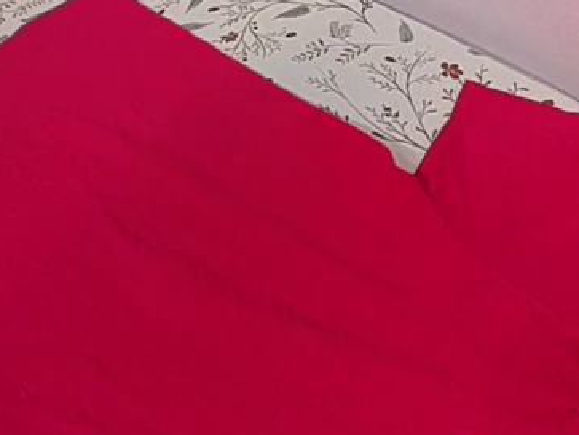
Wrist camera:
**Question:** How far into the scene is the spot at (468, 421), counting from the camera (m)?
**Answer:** 0.258 m

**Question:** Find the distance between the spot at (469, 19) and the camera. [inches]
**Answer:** 16.3 in

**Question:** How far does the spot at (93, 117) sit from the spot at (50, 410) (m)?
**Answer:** 0.228 m

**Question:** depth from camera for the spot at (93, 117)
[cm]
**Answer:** 40.8 cm

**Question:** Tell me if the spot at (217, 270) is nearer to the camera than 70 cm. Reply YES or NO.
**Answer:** YES

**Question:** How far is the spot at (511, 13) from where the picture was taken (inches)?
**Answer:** 15.0 in

